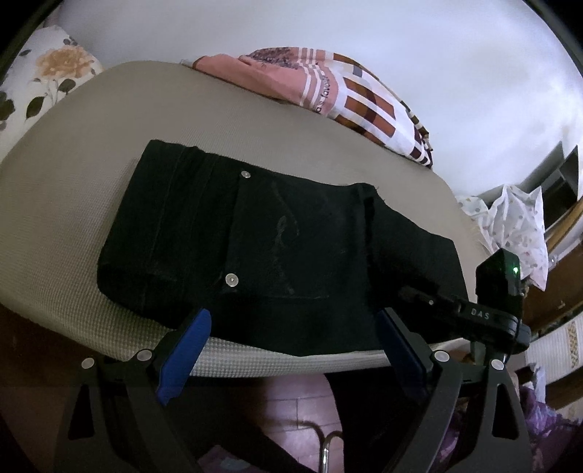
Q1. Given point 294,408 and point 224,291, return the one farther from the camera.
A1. Point 294,408.

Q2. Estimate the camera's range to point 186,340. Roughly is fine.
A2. About 8 cm.

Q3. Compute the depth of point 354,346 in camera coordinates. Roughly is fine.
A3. About 19 cm.

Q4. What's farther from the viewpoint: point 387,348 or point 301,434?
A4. Point 301,434.

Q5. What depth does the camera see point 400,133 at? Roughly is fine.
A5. About 51 cm.

